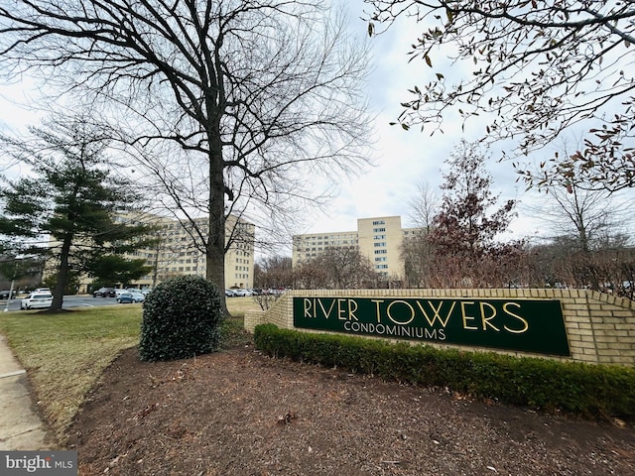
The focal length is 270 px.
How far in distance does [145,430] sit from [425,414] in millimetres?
2946

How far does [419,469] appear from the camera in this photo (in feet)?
6.73

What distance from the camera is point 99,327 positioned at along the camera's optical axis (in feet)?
32.6

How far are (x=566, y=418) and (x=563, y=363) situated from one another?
560 mm

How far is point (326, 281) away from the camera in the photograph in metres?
17.1

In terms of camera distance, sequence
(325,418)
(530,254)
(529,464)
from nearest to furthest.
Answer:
(529,464) < (325,418) < (530,254)

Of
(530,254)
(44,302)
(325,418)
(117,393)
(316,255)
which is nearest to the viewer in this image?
(325,418)

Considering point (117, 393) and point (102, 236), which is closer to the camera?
point (117, 393)

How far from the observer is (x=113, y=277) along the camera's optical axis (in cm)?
1727

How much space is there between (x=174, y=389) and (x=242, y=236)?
250 inches

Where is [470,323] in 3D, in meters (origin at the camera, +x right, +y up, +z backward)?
(2.28, -1.28, -4.03)

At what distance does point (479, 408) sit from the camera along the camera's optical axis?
296 cm

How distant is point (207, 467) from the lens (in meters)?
2.22

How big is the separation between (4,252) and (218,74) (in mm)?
16397

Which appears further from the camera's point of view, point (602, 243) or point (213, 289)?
point (602, 243)

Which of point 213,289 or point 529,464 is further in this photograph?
point 213,289

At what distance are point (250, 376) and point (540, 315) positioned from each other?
4.16 meters

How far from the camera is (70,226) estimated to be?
50.3ft

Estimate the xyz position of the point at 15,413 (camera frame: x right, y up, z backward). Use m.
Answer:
(-4.09, -2.37, -3.66)

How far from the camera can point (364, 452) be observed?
89.5 inches

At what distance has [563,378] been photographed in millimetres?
2812

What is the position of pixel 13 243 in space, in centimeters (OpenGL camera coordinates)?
(-1700, -31, -1514)

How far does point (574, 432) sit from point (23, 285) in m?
65.0
